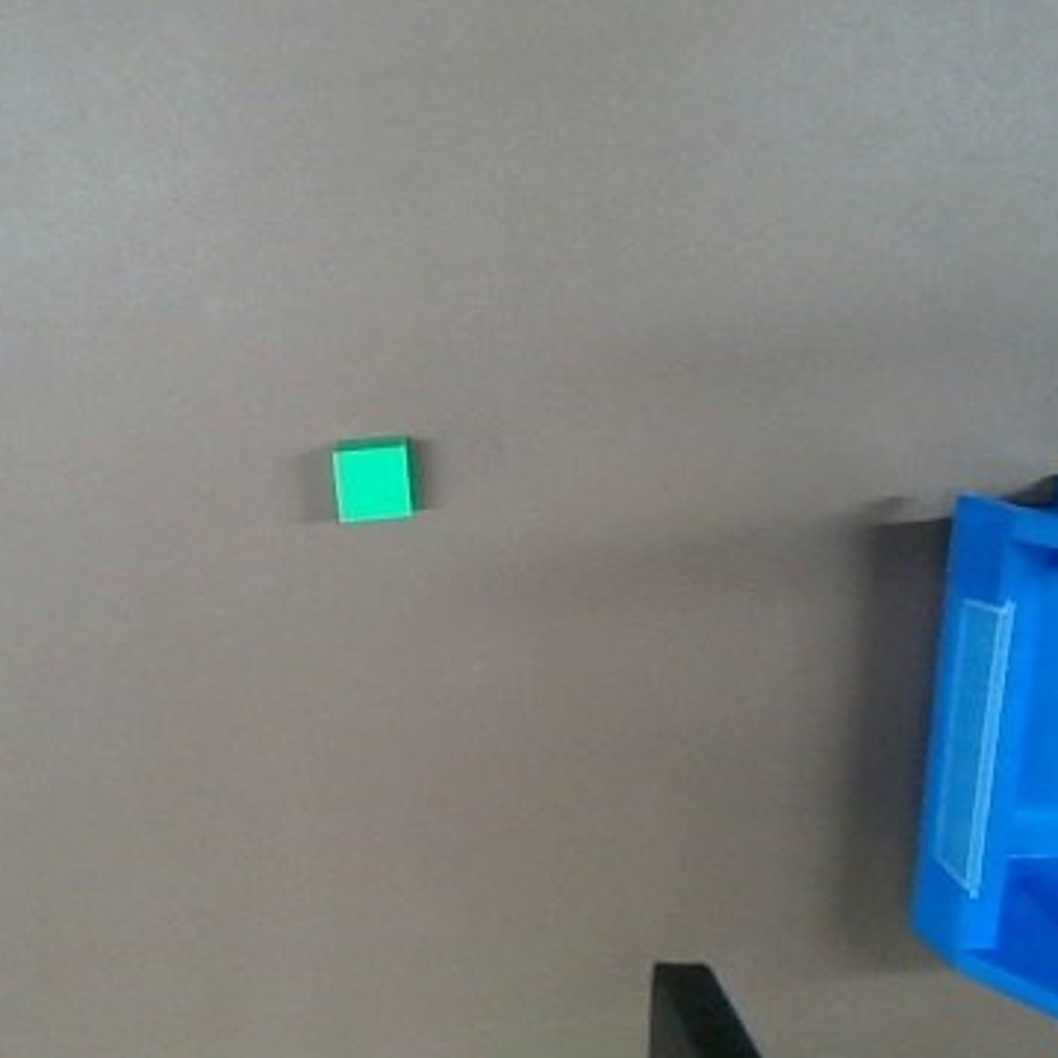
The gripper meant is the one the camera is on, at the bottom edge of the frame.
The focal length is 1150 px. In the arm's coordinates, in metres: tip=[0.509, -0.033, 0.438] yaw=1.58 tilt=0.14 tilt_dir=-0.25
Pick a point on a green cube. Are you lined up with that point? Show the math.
Green cube: at (369, 464)
Spot straight below the gripper: (396, 553)
Error right in the image: about -0.012 m
Error up in the image: about 0.045 m
Image right, in the arm's axes = (cos(yaw), sin(yaw)) = (cos(1.58), sin(1.58)) = (-0.009, 1.000)
Image up, in the arm's axes = (-sin(yaw), cos(yaw)) = (-1.000, -0.009)
Move = error right * image right + error up * image up = -0.012 * (-0.009, 1.000) + 0.045 * (-1.000, -0.009) = (-0.045, -0.012) m
Goal = tip + move = (0.509, -0.033) + (-0.045, -0.012) = (0.464, -0.045) m
Length of the move = sqrt((-0.045)^2 + (-0.012)^2) = 0.047 m
Lined up (within 0.02 m)? 0.047 >= 0.02, so no
